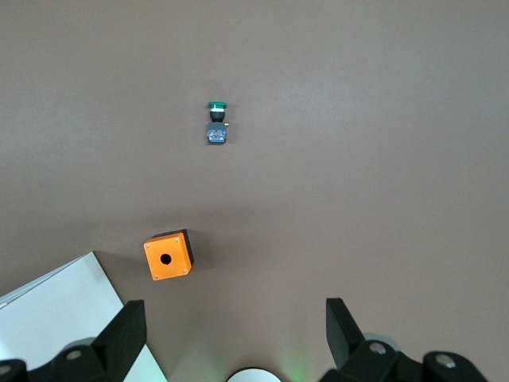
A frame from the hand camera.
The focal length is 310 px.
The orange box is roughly 3.3 in across.
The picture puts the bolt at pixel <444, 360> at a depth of 3.7 in.
